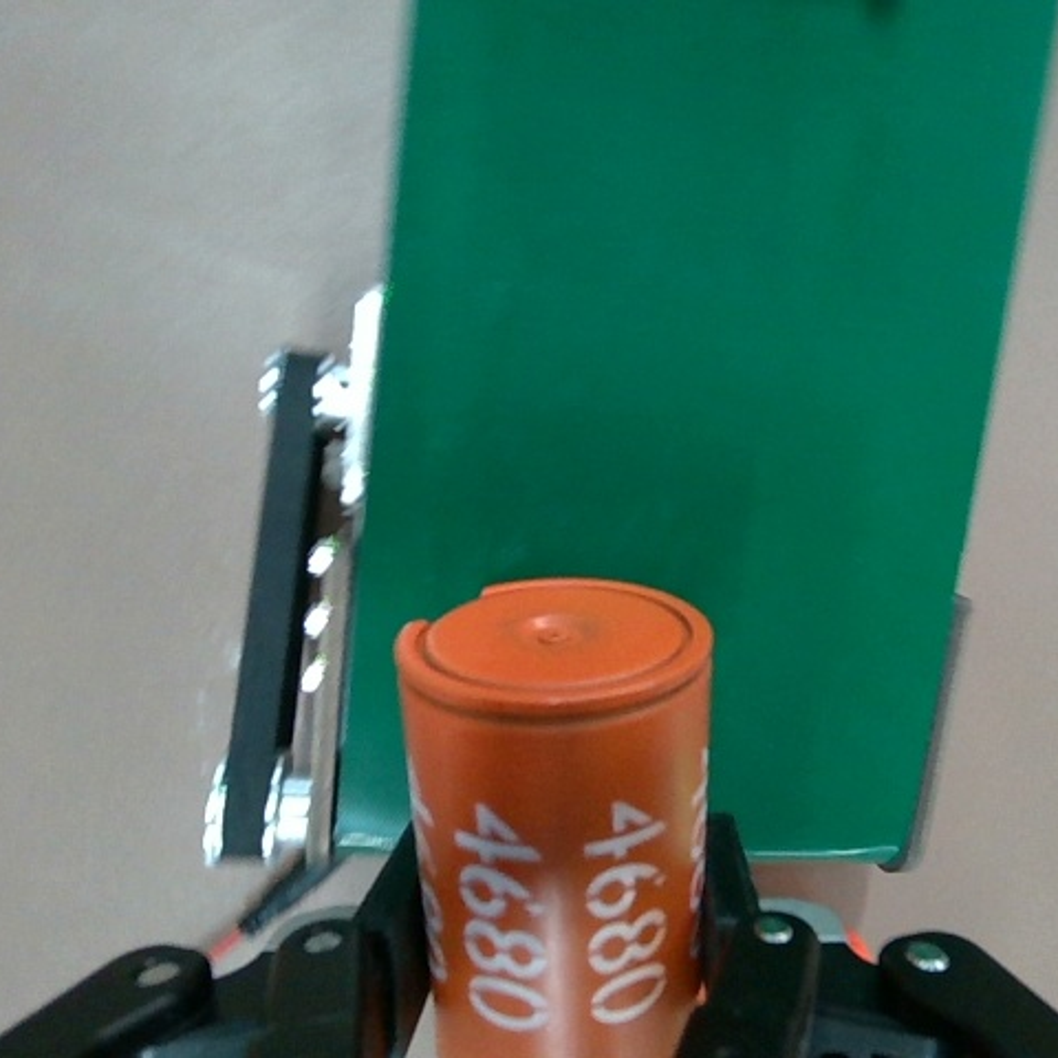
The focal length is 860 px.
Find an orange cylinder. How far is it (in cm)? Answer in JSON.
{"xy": [554, 695], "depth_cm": 10.5}
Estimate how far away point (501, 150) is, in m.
0.183
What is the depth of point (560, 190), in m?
0.186
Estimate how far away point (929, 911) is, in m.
0.319
